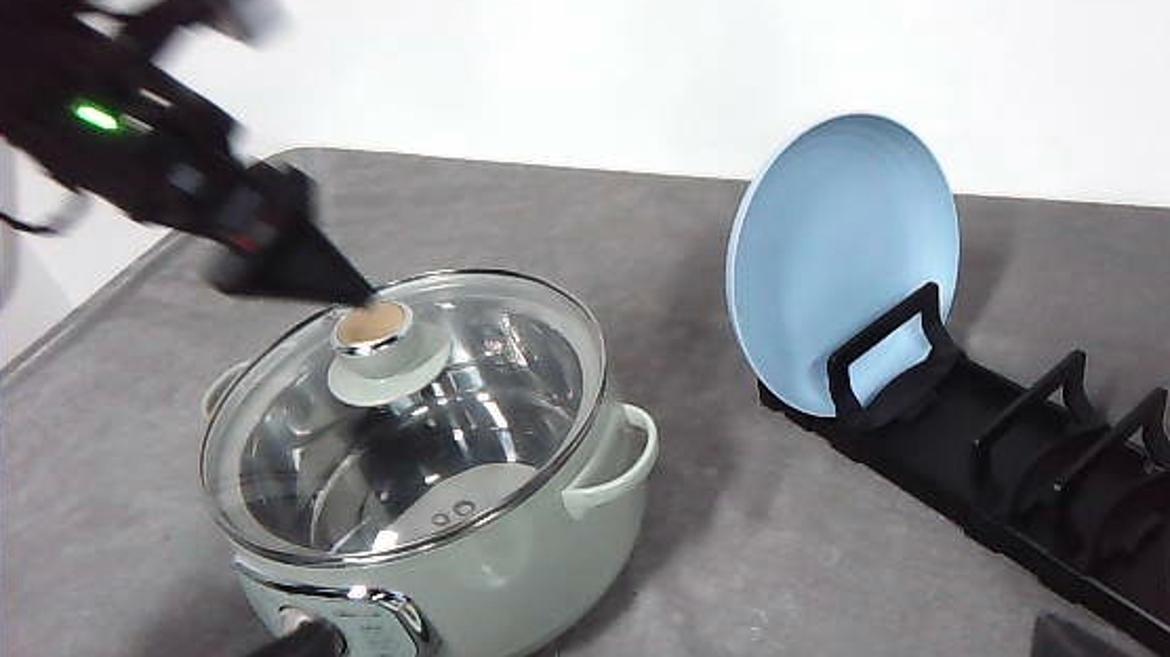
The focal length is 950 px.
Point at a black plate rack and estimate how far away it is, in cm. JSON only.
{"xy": [1025, 443], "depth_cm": 61.7}
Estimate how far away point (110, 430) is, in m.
0.804
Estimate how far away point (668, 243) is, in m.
0.877
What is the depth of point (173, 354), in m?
0.869
